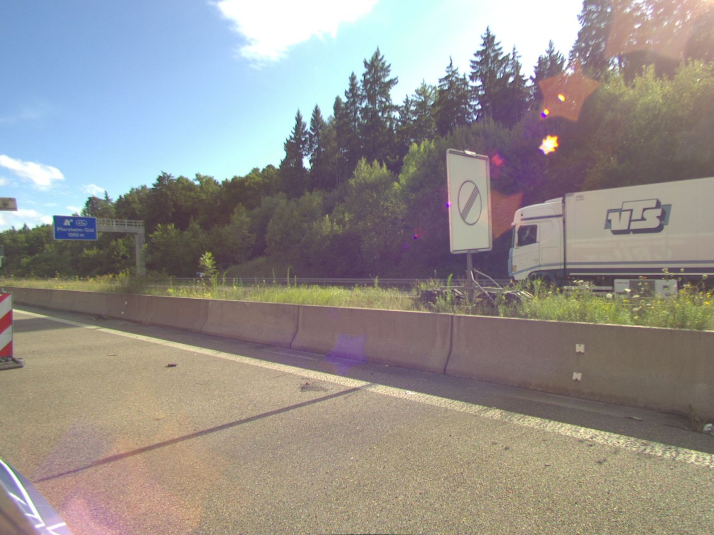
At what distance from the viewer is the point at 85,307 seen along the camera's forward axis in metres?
17.2

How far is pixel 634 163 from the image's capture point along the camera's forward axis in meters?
22.2

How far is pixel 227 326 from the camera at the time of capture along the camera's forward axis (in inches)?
411

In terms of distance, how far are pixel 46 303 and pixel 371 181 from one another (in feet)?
74.6

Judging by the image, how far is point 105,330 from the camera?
12217 millimetres

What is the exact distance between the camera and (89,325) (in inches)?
536

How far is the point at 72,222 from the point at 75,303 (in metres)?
48.1

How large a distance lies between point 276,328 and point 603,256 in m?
12.0

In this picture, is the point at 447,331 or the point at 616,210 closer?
the point at 447,331

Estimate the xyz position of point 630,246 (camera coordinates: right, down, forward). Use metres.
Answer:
(9.19, -0.69, 14.60)

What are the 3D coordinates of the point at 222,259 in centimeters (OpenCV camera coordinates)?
(-1669, -102, 5596)

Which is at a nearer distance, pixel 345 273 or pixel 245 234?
pixel 345 273

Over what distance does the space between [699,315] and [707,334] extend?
0.34m

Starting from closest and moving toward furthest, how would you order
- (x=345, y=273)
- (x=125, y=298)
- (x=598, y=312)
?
(x=598, y=312), (x=125, y=298), (x=345, y=273)

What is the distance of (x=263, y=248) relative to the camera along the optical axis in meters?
61.6

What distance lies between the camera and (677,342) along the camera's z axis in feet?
15.0

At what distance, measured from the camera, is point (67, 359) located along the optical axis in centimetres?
808

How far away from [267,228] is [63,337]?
41858 millimetres

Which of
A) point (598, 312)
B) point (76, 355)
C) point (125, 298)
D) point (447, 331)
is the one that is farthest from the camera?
point (125, 298)

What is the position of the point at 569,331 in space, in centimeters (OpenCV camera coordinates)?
(258, 76, 530)

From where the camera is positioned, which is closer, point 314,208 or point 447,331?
point 447,331

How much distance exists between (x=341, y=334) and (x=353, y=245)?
2944 cm

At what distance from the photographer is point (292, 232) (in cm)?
4762
